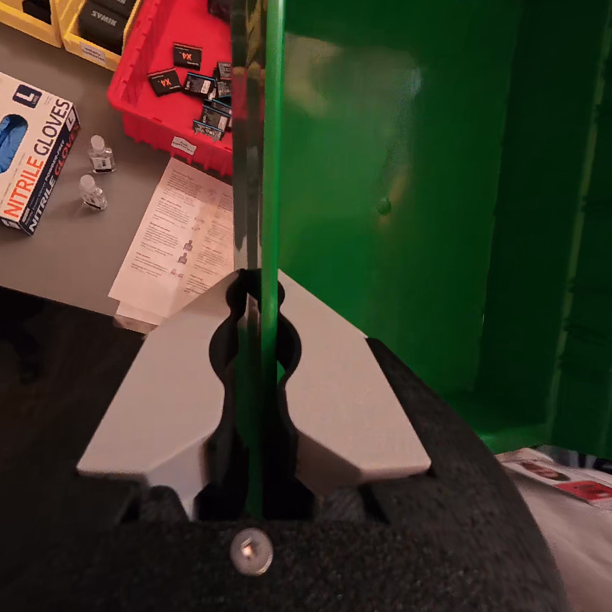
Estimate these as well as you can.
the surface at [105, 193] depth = 56.7 cm
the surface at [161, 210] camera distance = 60.4 cm
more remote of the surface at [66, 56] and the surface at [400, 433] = the surface at [66, 56]
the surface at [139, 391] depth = 7.5 cm
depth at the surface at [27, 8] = 51.7 cm
